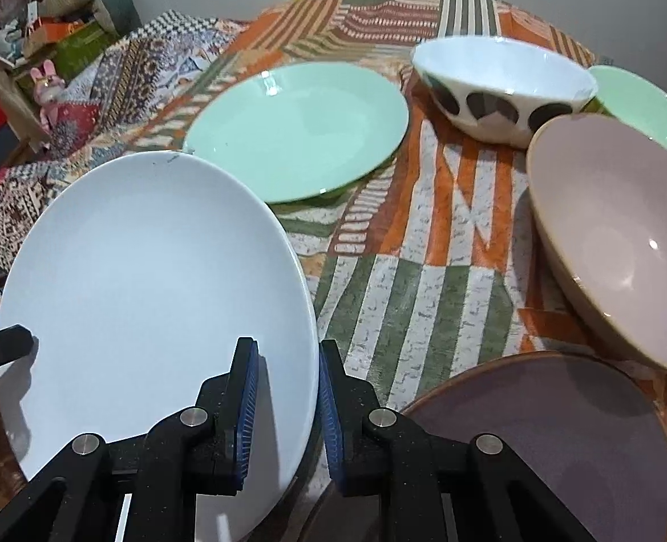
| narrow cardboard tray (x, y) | narrow cardboard tray not found |
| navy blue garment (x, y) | not visible |
| estimated depth of the green plate seen at (298, 138) (mm) | 266 |
| can see the white plate | yes |
| patchwork cloth (x, y) | (429, 241) |
